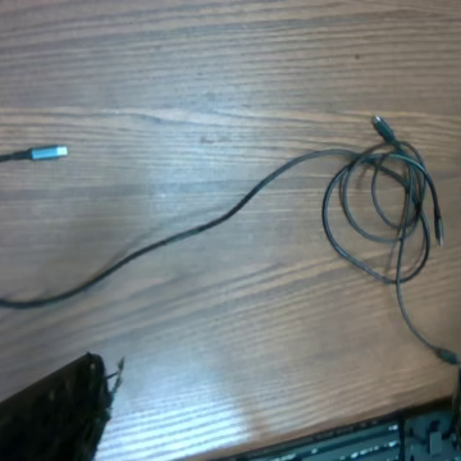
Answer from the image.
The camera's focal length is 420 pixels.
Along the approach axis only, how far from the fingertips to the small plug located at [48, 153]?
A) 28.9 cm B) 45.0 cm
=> A
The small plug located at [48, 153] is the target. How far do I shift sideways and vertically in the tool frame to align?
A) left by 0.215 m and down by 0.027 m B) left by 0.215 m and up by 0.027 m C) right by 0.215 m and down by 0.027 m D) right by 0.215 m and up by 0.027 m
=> A
